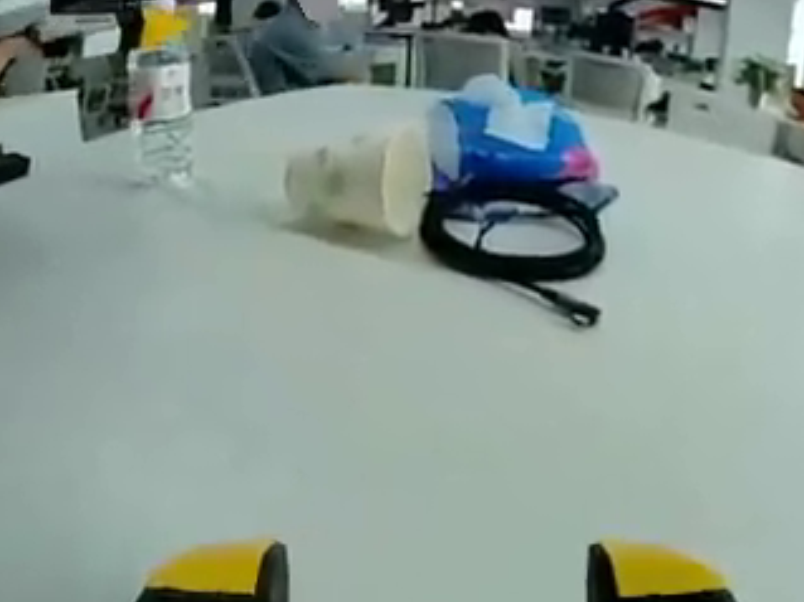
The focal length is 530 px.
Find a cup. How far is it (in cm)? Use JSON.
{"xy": [364, 182], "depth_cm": 32.4}
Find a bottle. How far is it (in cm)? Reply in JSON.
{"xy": [157, 69], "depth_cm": 39.5}
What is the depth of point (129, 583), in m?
0.127
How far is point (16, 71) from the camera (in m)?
1.922
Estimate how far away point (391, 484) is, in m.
0.174
